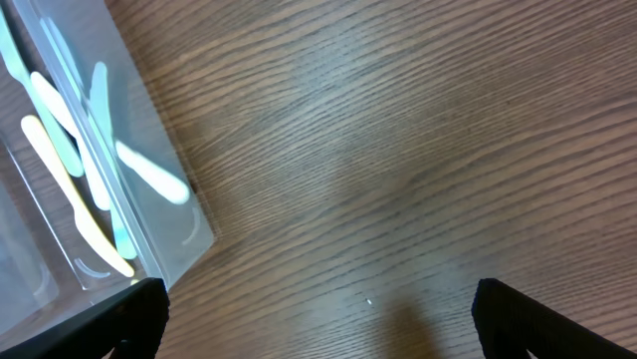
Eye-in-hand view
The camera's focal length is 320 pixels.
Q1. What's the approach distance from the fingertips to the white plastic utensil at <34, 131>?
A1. approx. 212 millimeters

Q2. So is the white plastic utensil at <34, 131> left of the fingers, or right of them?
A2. left

